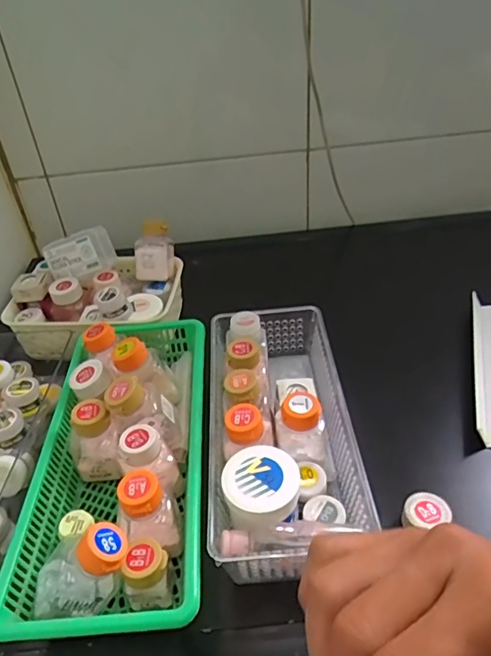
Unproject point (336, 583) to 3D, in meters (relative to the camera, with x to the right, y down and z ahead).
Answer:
(0.039, 0.108, 0.209)

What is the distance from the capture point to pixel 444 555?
19.6 cm

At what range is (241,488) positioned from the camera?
0.346 meters

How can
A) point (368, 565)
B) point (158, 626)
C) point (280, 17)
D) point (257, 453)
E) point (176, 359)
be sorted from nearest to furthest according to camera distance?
point (368, 565)
point (158, 626)
point (257, 453)
point (176, 359)
point (280, 17)

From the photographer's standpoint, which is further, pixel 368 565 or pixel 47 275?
pixel 47 275

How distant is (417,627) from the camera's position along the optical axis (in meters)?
0.177

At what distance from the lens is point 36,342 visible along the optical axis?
1.805 ft

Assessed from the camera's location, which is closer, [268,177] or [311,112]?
[311,112]

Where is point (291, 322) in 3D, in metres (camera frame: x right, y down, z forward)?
(0.049, -0.006, 0.521)

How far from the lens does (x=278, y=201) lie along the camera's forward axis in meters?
0.778

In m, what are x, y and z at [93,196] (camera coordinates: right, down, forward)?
(-0.232, -0.200, 0.755)

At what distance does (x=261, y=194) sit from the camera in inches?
30.14

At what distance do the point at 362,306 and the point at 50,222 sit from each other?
497mm

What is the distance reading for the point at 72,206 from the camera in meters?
0.760

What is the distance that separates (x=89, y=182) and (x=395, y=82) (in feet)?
1.724

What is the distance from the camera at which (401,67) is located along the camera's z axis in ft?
2.490

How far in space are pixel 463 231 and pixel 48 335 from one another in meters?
0.590

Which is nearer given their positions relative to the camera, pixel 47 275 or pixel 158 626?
pixel 158 626

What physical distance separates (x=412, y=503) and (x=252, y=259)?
475 millimetres

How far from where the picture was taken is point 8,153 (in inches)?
27.66

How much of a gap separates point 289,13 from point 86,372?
47.0 cm

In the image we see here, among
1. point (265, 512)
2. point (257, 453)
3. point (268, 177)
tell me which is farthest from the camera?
point (268, 177)

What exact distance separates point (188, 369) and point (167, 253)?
0.171 meters
